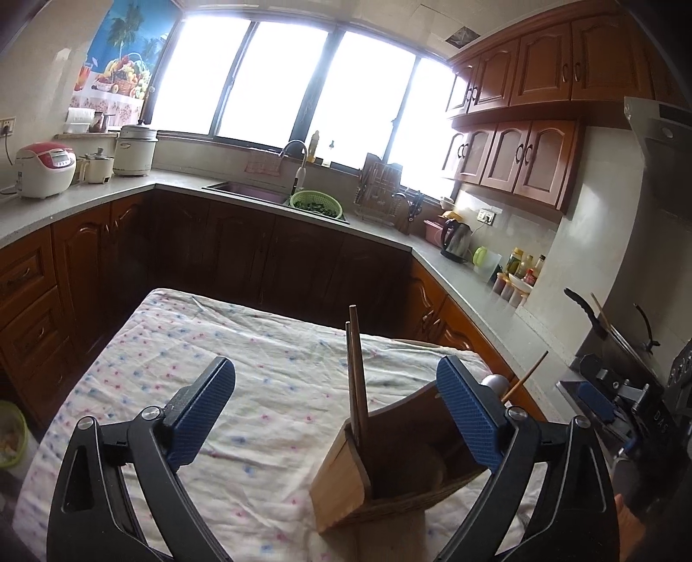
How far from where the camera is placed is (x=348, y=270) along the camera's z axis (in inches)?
55.19

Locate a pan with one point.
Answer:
[604,332]

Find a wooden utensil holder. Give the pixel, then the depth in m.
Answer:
(389,467), 0.186 m

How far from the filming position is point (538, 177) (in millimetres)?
833

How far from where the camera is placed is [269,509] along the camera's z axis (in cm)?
20.0

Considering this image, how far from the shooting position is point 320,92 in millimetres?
1628

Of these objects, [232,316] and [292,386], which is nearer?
[292,386]

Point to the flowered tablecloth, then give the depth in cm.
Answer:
(208, 346), 39.3 cm

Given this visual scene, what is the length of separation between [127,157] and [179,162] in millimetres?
595

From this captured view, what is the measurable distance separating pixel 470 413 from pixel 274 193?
174.5cm

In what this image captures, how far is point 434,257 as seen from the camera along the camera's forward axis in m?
1.33

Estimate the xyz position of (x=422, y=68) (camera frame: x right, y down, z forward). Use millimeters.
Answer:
(730, -1754, 1549)

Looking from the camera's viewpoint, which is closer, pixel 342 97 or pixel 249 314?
pixel 249 314

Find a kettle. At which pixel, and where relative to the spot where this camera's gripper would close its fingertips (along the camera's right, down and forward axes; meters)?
(456,236), offset (0.719, -0.311, 1.286)

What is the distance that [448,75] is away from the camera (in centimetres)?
151.9

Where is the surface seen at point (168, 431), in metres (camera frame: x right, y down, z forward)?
(-0.050, 0.045, 0.061)

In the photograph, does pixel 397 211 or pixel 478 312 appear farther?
pixel 397 211

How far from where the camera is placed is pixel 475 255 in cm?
120.4

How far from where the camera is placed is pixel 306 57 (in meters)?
1.50

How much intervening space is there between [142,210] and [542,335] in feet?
6.18

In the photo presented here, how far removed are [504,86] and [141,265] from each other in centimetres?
220.3

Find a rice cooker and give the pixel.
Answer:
[43,171]
